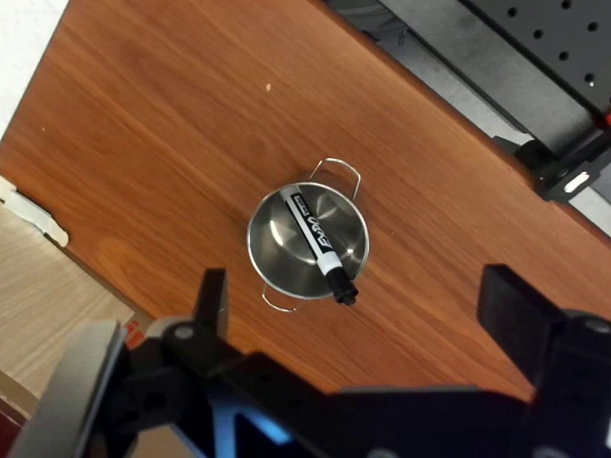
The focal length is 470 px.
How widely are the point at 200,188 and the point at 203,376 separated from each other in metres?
0.367

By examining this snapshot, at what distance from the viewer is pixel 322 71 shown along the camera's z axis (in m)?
0.398

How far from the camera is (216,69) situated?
0.413 metres

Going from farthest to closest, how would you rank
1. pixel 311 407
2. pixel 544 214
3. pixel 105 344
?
pixel 544 214
pixel 105 344
pixel 311 407

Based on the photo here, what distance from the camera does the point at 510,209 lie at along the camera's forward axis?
40.4 centimetres

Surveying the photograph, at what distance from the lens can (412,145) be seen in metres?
0.402

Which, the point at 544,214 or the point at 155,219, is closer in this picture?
the point at 544,214

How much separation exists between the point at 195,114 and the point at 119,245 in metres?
0.165

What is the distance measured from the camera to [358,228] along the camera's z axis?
381 mm

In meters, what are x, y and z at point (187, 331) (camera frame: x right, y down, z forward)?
(-0.029, 0.025, 0.111)

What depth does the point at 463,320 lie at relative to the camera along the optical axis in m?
0.439

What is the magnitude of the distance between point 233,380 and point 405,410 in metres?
0.033

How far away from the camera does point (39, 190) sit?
0.477m

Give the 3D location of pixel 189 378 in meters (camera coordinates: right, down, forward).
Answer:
(-0.026, 0.033, 0.102)

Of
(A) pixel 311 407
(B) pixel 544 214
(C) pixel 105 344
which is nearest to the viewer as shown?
(A) pixel 311 407

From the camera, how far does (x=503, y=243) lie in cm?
41.3

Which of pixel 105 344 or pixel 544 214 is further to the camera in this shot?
pixel 544 214

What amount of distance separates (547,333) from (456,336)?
0.339m

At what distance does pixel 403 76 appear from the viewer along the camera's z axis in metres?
0.388

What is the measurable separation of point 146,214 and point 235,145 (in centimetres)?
12.0

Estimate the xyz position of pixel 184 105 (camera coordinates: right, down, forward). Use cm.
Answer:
(-11.3, -11.4, 42.7)

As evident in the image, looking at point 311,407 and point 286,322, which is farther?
point 286,322

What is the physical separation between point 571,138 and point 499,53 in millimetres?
92
